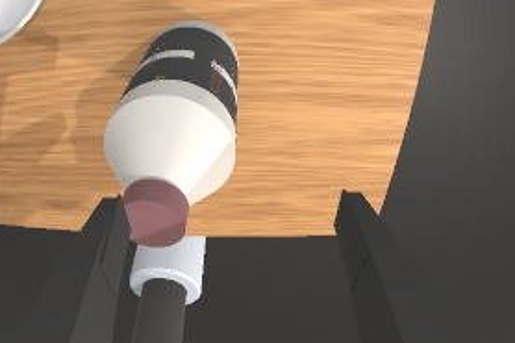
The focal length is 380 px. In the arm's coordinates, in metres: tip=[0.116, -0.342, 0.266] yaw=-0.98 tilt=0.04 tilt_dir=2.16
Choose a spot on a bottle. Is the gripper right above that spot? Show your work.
Bottle: pixel (175, 128)
Going straight down, the gripper lands at: (238, 27)
Gap right in the picture ≈ -0.027 m
Gap up in the picture ≈ -0.005 m
Picture right, in the arm's axes = (cos(yaw), sin(yaw)) = (cos(-0.98), sin(-0.98)) = (0.557, -0.830)
Picture up, in the arm's axes = (-sin(yaw), cos(yaw)) = (0.830, 0.557)
Move = gap right × picture right + gap up × picture up = -0.027 × (0.557, -0.830) + (-0.005) × (0.830, 0.557) = (-0.019, 0.020) m
Goal = tip + move = (0.116, -0.342) + (-0.019, 0.020) = (0.097, -0.322) m
Length of the move = √((-0.019)² + 0.020²) = 0.028 m
Lined up (within 0.02 m)? 0.028 ≥ 0.02, so no
